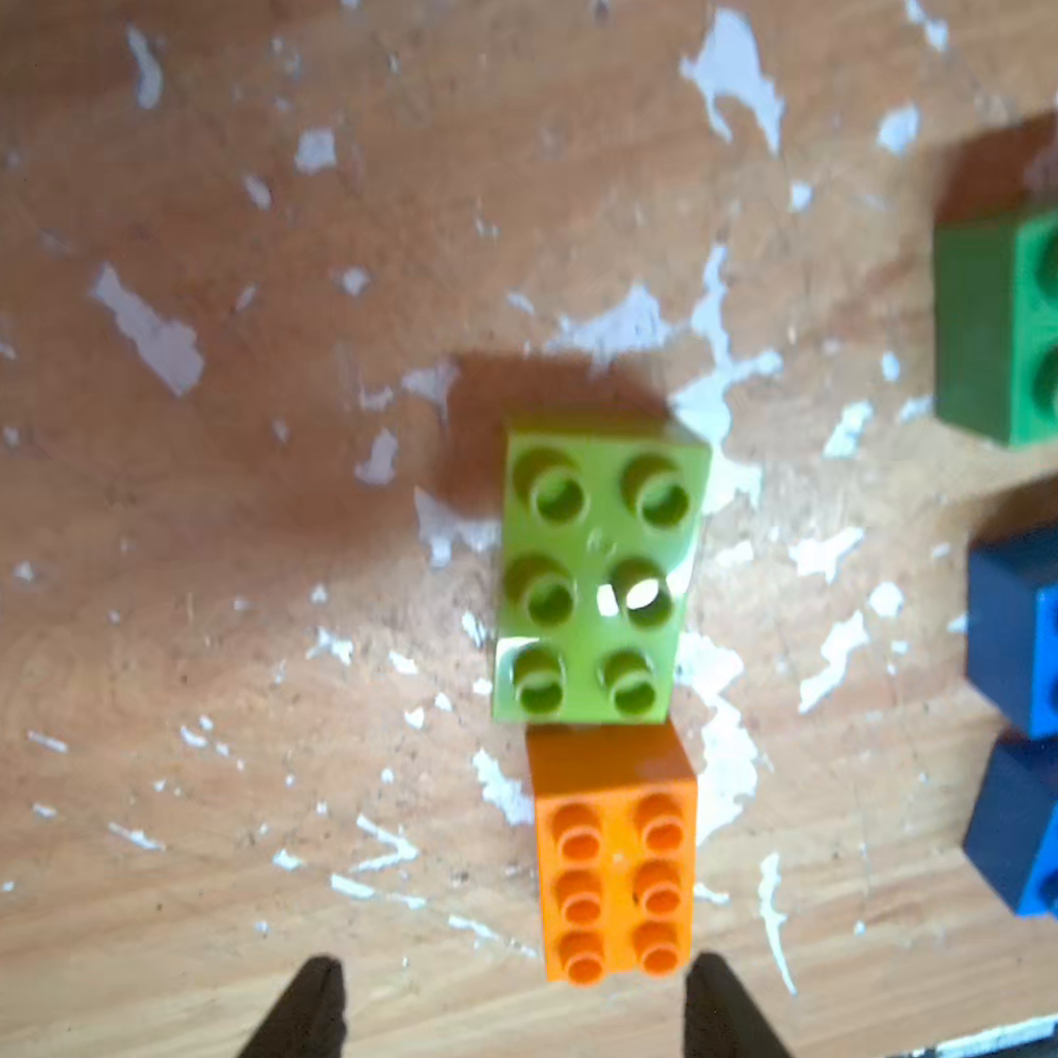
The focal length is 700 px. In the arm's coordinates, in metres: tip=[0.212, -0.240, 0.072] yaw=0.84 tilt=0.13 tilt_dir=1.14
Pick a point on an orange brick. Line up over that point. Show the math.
Orange brick: pixel (615, 856)
Where the gripper would land: (479, 736)
Offset right in the image: about 0.025 m
Offset up in the image: about -0.015 m
Image right, in the arm's axes = (cos(yaw), sin(yaw)) = (cos(0.84), sin(0.84)) = (0.667, 0.745)
Image up, in the arm's axes = (-sin(yaw), cos(yaw)) = (-0.745, 0.667)
Move = offset right * image right + offset up * image up = 0.025 * (0.667, 0.745) + (-0.015) * (-0.745, 0.667) = (0.028, 0.009) m
Goal = tip + move = (0.212, -0.240) + (0.028, 0.009) = (0.240, -0.231) m
Length of the move = sqrt(0.028^2 + 0.009^2) = 0.029 m
Lined up to begin with (within 0.02 m)? 0.029 >= 0.02, so no
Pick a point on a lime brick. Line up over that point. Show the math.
Lime brick: pixel (594, 567)
Where the gripper would land: (479, 736)
Offset right in the image: about 0.017 m
Offset up in the image: about 0.044 m
Image right, in the arm's axes = (cos(yaw), sin(yaw)) = (cos(0.84), sin(0.84)) = (0.667, 0.745)
Image up, in the arm's axes = (-sin(yaw), cos(yaw)) = (-0.745, 0.667)
Move = offset right * image right + offset up * image up = 0.017 * (0.667, 0.745) + 0.044 * (-0.745, 0.667) = (-0.021, 0.042) m
Goal = tip + move = (0.212, -0.240) + (-0.021, 0.042) = (0.191, -0.198) m
Length of the move = sqrt((-0.021)^2 + 0.042^2) = 0.047 m
Lined up to begin with (within 0.02 m)? 0.047 >= 0.02, so no
